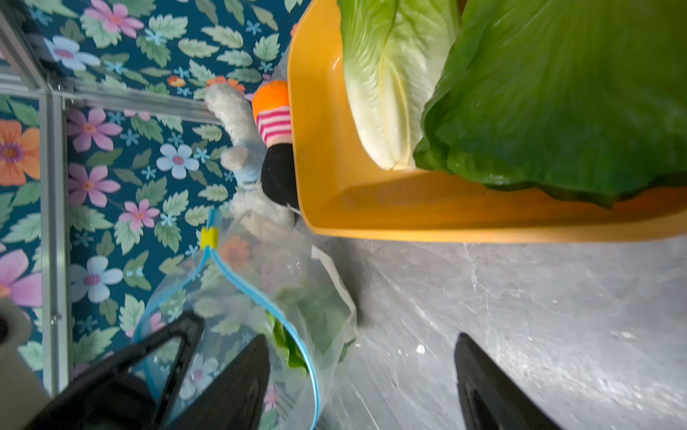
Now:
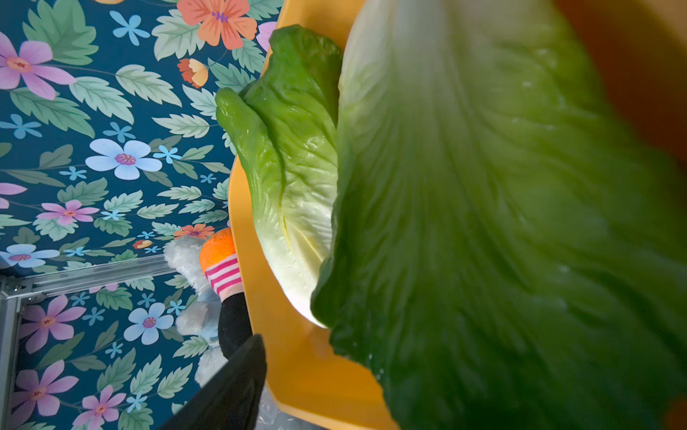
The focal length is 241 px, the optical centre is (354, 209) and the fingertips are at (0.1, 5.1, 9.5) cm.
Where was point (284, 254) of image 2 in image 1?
[366, 98]
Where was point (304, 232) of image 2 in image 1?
[399, 75]
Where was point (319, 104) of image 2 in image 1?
out of view
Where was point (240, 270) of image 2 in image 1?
[293, 121]
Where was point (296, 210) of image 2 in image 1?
[397, 52]
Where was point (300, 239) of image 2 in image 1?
[394, 81]
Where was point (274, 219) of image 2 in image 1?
[365, 61]
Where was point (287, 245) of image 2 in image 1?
[374, 88]
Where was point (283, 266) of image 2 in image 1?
[362, 108]
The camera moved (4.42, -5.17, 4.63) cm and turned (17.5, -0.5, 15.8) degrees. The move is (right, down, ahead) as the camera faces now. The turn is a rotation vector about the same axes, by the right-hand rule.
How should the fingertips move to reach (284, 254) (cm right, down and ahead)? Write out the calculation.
Same point in image 1: (366, 98)
Lens distortion: small, but non-square pixels can throw off triangulation
Depth by eye ≈ 15.1 cm
Right of the camera ≈ -4.4 cm
Down from the camera ≈ 2.6 cm
From the fingertips = (right, down, depth) - fingertips = (-4.4, 2.6, 15.1) - (0.1, 5.1, 9.5) = (-4.5, -2.5, 5.6) cm
If I closed now, would that point be between the fingertips? no
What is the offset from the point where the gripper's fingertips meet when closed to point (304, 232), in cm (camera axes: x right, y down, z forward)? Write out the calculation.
Same point in image 1: (399, 75)
Lens distortion: small, but non-square pixels can throw off triangulation
Depth by eye ≈ 13.9 cm
Right of the camera = (x - centre x) × depth / focal length = (304 - 354) × 13.9 / 241 = -2.9 cm
Down from the camera = (y - centre y) × depth / focal length = (232 - 209) × 13.9 / 241 = 1.3 cm
From the fingertips = (right, down, depth) - fingertips = (-2.9, 1.3, 13.9) - (0.1, 5.1, 9.5) = (-3.0, -3.8, 4.4) cm
If I closed now, would that point be between the fingertips? no
